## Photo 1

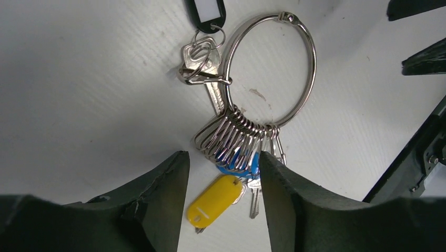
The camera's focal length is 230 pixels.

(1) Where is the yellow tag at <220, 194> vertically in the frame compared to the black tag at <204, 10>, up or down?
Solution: down
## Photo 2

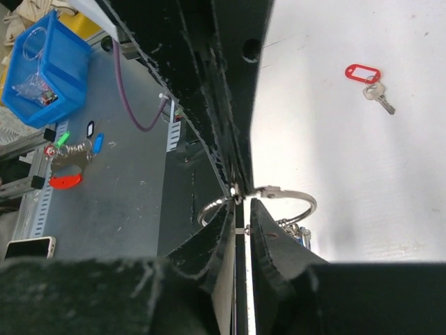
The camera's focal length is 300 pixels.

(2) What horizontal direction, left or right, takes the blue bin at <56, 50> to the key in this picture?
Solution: right
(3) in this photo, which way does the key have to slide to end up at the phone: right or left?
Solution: left
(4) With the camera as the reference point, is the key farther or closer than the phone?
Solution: closer
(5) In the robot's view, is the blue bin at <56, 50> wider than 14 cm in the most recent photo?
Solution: yes
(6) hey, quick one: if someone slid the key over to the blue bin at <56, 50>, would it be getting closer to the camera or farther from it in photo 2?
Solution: farther
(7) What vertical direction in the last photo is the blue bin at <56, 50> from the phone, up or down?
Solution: up
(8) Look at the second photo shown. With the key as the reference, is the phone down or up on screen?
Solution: down
